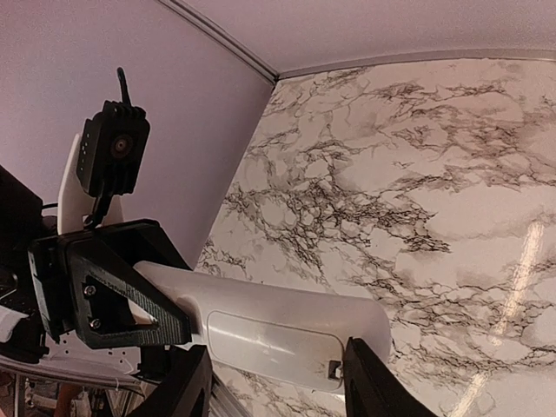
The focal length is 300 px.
Let me know the depth of the spot at pixel (273, 111). Roughly is fine. Say it as you would aloud. Seventy-four centimetres
What's the depth to the small latch seen at (334, 368)? Roughly is fine. Say it as you would aloud. Ten centimetres
Find the depth of the rounded rectangular cover panel seen at (269, 334). Roughly is fine. Say it as you would aloud. Eleven centimetres
